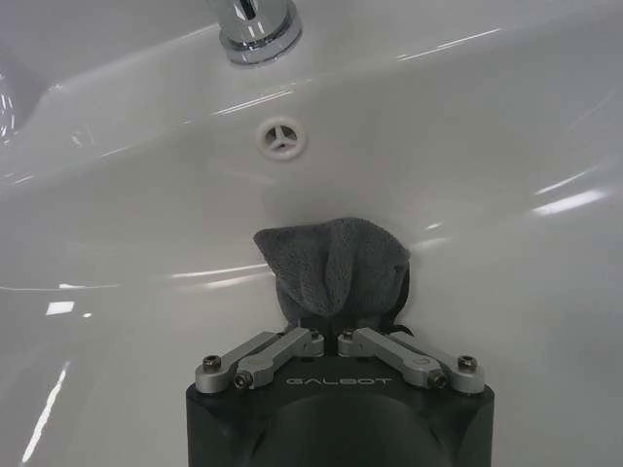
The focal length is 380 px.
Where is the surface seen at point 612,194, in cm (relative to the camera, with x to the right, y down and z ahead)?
(16.8, -2.4, 20.7)

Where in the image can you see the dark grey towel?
(336, 268)

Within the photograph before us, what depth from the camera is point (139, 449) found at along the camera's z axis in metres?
0.239

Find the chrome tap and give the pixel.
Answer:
(255, 25)

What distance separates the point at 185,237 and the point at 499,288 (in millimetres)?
199

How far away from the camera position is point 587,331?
7.86 inches

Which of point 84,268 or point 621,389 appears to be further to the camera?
point 84,268

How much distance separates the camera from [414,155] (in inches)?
8.56

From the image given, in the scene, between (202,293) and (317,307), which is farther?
(202,293)

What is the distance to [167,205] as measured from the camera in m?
0.241

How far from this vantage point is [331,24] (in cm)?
21.7

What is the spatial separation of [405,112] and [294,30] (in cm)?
7.8

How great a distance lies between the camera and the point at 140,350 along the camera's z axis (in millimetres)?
264

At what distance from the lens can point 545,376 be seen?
19.9cm

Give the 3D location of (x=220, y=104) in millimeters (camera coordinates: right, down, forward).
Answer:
(-48, -75, 215)

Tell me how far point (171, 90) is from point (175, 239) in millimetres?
95

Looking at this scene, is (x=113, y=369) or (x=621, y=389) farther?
(x=113, y=369)

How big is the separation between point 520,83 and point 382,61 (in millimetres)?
71

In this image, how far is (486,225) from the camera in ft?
0.754
